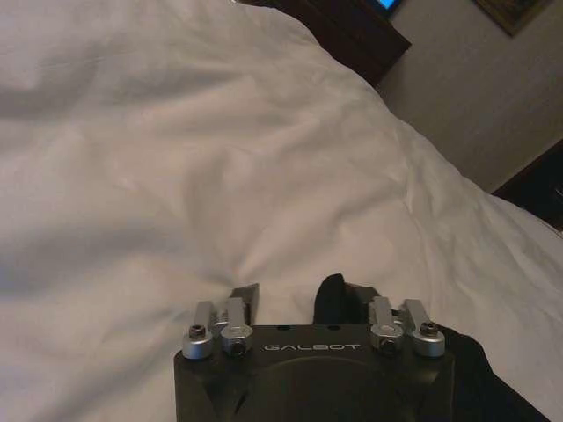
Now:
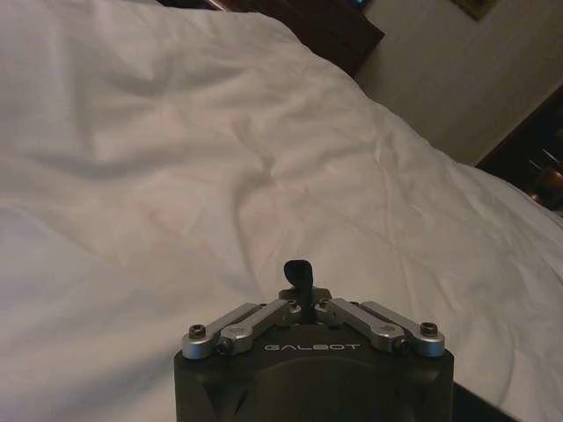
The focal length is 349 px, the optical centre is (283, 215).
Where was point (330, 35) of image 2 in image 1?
[353, 41]
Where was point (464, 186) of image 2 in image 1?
[502, 230]
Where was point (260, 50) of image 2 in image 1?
[268, 51]
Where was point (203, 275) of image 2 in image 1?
out of view
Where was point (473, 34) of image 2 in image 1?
[506, 51]
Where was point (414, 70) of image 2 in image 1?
[439, 85]
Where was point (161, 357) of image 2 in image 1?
out of view
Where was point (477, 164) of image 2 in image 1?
[498, 189]
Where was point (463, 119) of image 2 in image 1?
[487, 139]
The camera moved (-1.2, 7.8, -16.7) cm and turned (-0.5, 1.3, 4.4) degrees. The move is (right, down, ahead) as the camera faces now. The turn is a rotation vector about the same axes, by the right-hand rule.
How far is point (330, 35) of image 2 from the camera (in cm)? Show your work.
In image 1: (353, 41)
Lens distortion: small
Without the rotation = (353, 41) rotated by (0.5, -1.3, -4.4) degrees = (331, 33)
Disparity in y = 33 - 35 = -2 px, too small to triangulate
Depth ≈ 263.8 cm
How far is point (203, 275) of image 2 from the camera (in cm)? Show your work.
In image 1: out of view, so can't triangulate
Depth ≈ 21.8 cm
